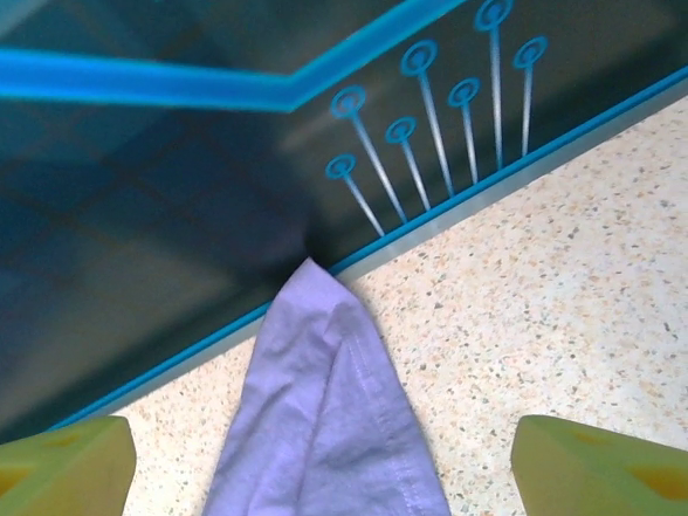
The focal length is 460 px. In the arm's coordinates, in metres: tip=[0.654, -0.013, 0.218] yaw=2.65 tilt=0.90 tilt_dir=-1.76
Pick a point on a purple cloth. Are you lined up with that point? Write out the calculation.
Purple cloth: at (325, 463)
Where the gripper would land, going straight down: (441, 449)
Error right in the picture ~ -0.070 m
Error up in the picture ~ -0.008 m
Picture right, in the arm's axes = (cos(yaw), sin(yaw)) = (cos(2.65), sin(2.65)) = (-0.882, 0.472)
Picture up, in the arm's axes = (-sin(yaw), cos(yaw)) = (-0.472, -0.882)
Move = error right * picture right + error up * picture up = -0.070 * (-0.882, 0.472) + (-0.008) * (-0.472, -0.882) = (0.066, -0.026) m
Goal = tip + move = (0.654, -0.013) + (0.066, -0.026) = (0.720, -0.039) m
Distance to move = sqrt(0.066**2 + (-0.026)**2) = 0.071 m
Lined up (within 0.02 m)? 0.071 >= 0.02, so no
